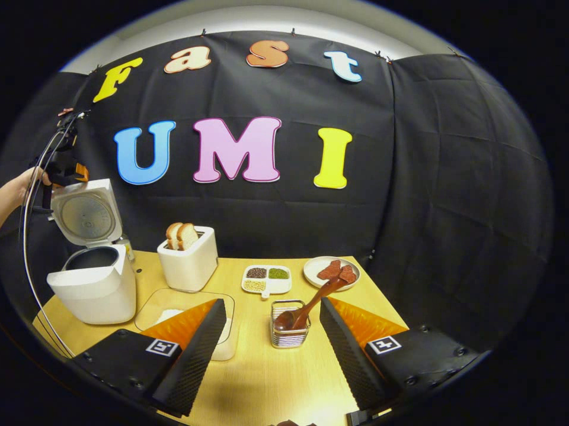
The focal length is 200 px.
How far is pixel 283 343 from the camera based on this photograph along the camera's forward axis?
1.000 ft

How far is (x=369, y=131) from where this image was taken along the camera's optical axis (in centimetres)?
77.7

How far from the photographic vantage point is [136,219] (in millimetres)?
694

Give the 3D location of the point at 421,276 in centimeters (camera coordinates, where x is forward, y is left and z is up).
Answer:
(66.2, -63.7, -32.0)

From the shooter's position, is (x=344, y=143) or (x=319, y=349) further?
(x=344, y=143)

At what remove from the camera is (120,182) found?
2.068ft

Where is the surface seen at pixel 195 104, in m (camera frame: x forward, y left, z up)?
(0.614, 0.362, 0.528)

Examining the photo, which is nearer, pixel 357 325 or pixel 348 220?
pixel 357 325

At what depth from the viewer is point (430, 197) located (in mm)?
667

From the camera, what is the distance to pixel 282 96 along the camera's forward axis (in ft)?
2.21

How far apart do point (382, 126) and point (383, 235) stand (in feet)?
2.10

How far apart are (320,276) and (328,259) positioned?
11.0 centimetres

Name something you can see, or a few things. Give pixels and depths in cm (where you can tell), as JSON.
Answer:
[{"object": "clear tray", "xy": [170, 302]}, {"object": "chopstick holder", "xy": [290, 335], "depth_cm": 29.7}, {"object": "white toaster", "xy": [188, 260], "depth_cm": 46.0}, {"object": "wooden spoon", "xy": [313, 305], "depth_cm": 31.9}]

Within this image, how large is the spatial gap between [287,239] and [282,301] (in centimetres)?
47.4

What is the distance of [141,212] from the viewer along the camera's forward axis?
2.272 ft

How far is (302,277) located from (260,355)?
0.34m

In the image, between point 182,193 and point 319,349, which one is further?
point 182,193

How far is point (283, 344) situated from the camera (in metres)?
0.31
